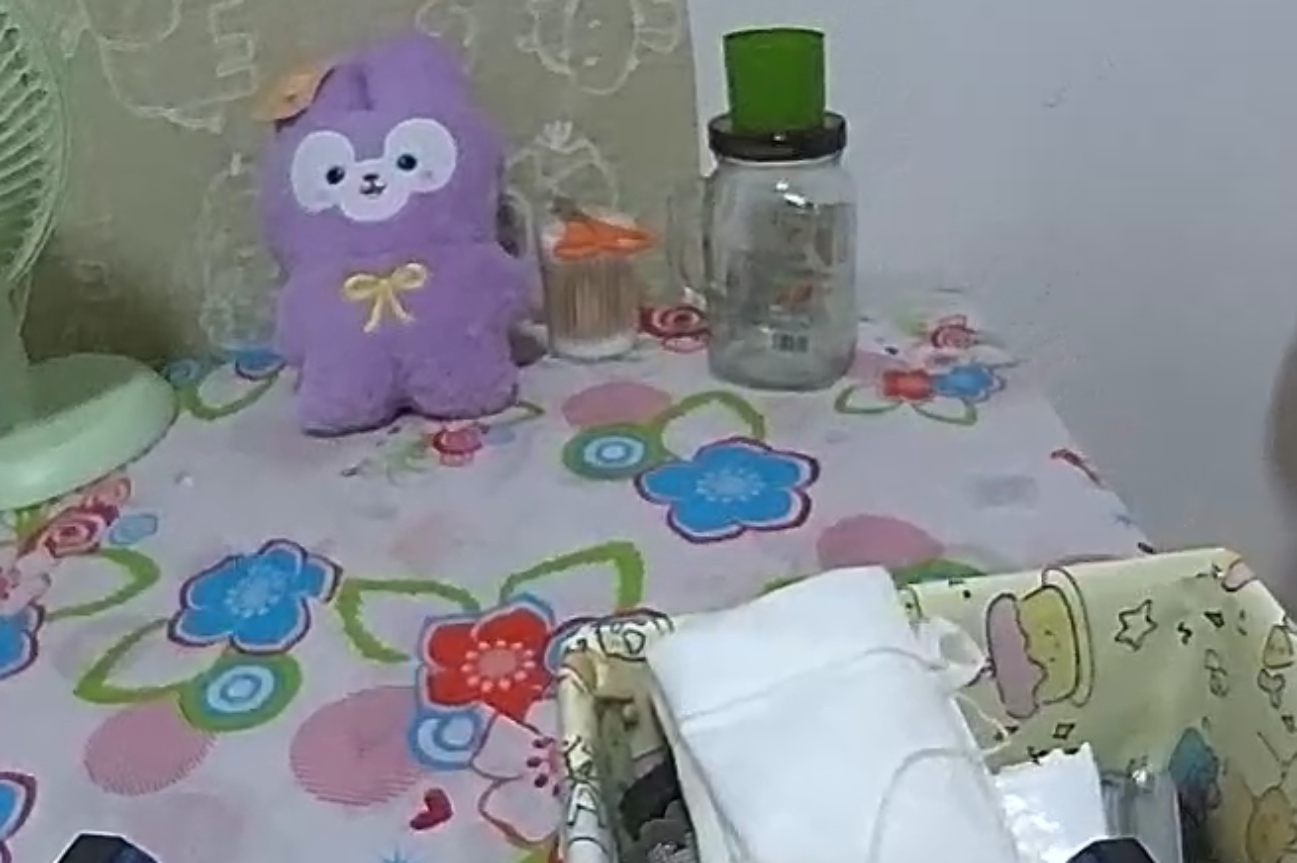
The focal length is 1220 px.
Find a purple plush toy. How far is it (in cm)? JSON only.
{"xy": [395, 266], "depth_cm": 62.0}
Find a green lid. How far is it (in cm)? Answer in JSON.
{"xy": [777, 80], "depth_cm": 57.2}
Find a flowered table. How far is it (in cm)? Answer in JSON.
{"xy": [298, 749], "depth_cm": 42.9}
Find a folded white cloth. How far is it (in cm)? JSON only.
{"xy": [832, 749], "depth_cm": 25.3}
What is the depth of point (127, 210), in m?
0.72
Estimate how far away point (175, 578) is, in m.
0.54
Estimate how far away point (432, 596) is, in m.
0.51
